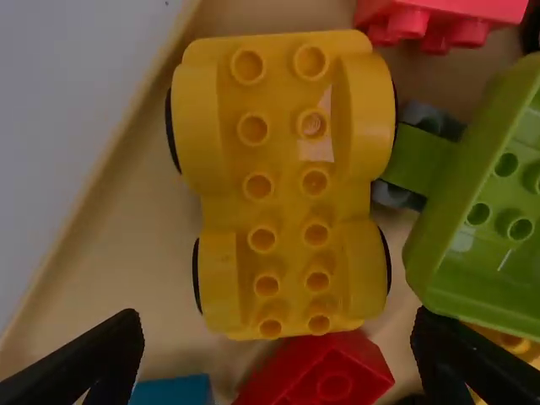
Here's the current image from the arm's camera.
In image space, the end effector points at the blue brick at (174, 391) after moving down.
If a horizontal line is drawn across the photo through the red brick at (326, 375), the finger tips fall above it.
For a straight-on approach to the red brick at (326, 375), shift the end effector 0.02 m right and 0.04 m down.
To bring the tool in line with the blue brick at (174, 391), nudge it left.
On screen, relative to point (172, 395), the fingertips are higher.
